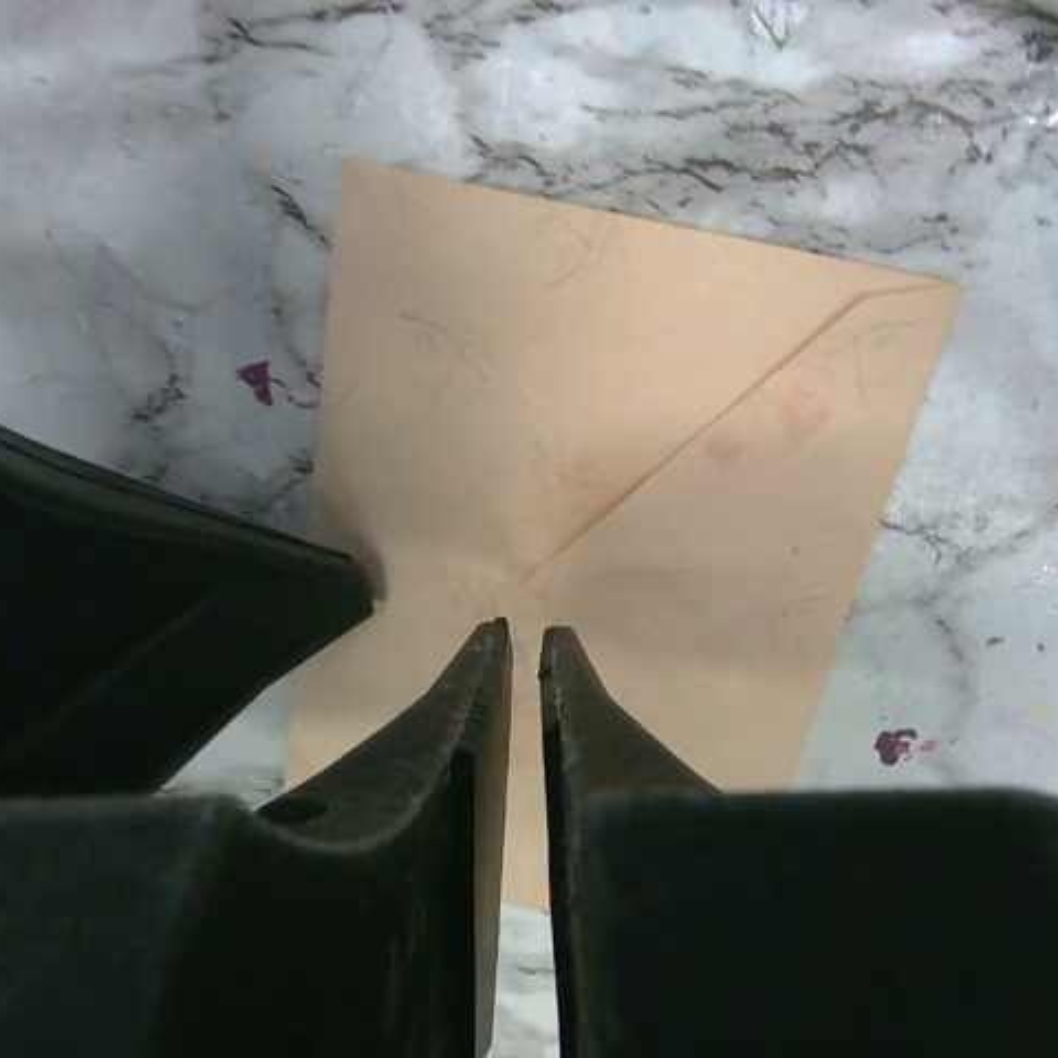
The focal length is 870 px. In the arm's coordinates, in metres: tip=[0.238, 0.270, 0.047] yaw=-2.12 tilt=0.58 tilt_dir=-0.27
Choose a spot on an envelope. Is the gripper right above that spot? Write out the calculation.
Envelope: pixel (620, 428)
Spot straight below the gripper: (560, 581)
Error right in the picture ≈ 0.013 m
Error up in the picture ≈ 0.033 m
Picture right, in the arm's axes = (cos(yaw), sin(yaw)) = (cos(-2.12), sin(-2.12)) = (-0.522, -0.853)
Picture up, in the arm's axes = (-sin(yaw), cos(yaw)) = (0.853, -0.522)
Move = error right · picture right + error up · picture up = 0.013 · (-0.522, -0.853) + 0.033 · (0.853, -0.522) = (0.021, -0.028) m
Goal = tip + move = (0.238, 0.270) + (0.021, -0.028) = (0.259, 0.242) m
Length of the move = √(0.021² + (-0.028)²) = 0.035 m
Lined up (within 0.02 m)? 0.035 ≥ 0.02, so no
